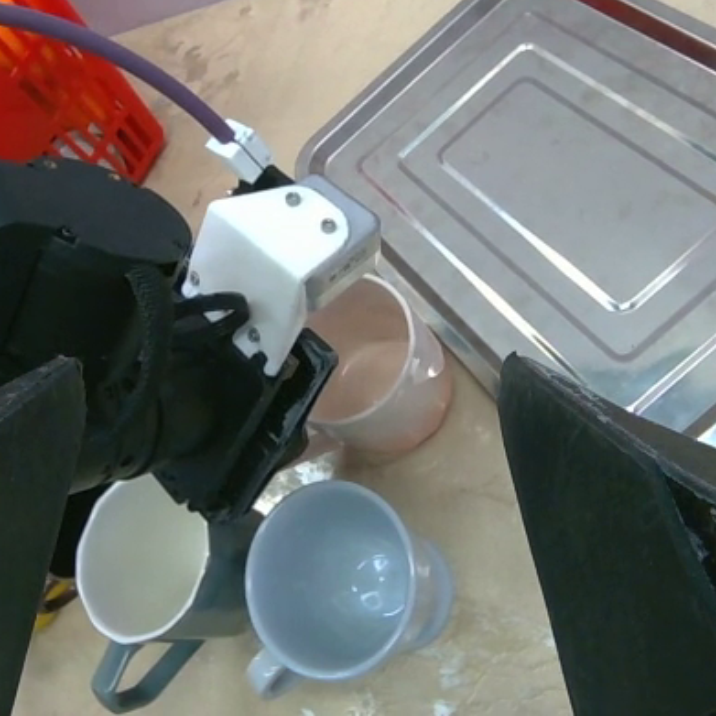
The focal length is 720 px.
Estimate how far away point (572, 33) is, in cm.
50.5
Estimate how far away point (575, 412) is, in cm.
10.9
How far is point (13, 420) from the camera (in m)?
0.11
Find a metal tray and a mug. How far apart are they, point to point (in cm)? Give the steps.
Metal tray: pixel (616, 195), depth ≈ 44.2 cm
Mug: pixel (350, 592), depth ≈ 38.6 cm
Offset in the image plane ≈ 27.7 cm
Depth offset = 44.2 - 38.6 = 5.6 cm
Straight-line distance = sqrt(offset in the image plane^2 + depth offset^2) = sqrt(27.7^2 + 5.6^2) = 28.3 cm
